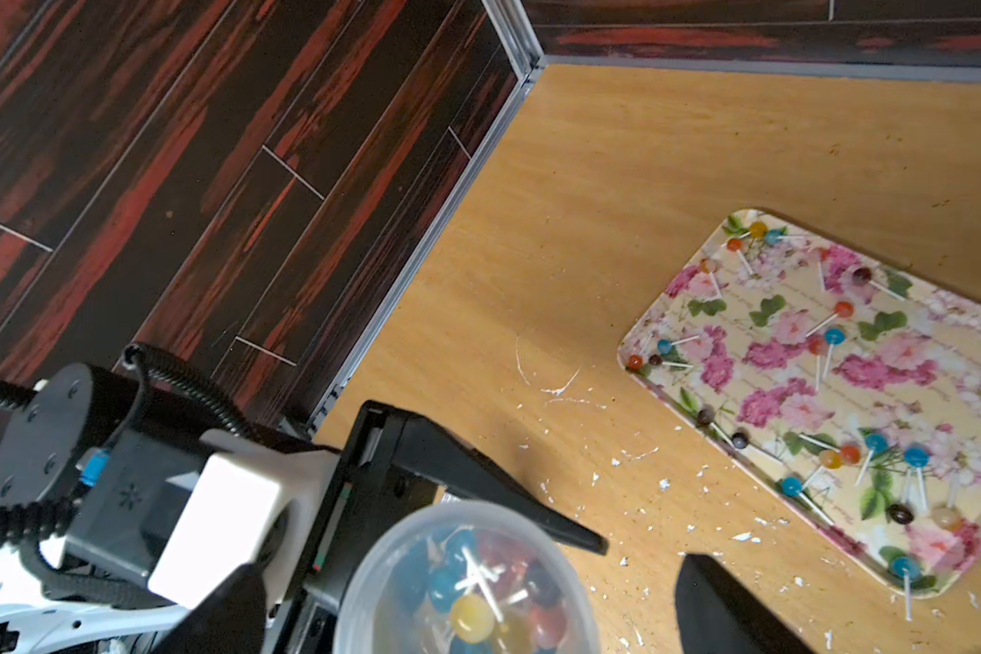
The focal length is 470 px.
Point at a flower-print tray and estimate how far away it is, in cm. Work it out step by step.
Position in the image: (942, 375)
Opposite edges: (771, 491), (940, 288)
Span in pixels = √((940 − 771)² + (491 − 288)²) = 264 px
Actual span ≈ 21.5 cm
Depth = focal length × actual span / span in pixels = 470 × 21.5 / 264 = 38.3 cm
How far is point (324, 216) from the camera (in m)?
0.705
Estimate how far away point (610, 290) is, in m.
0.568
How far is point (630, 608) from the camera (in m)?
0.430
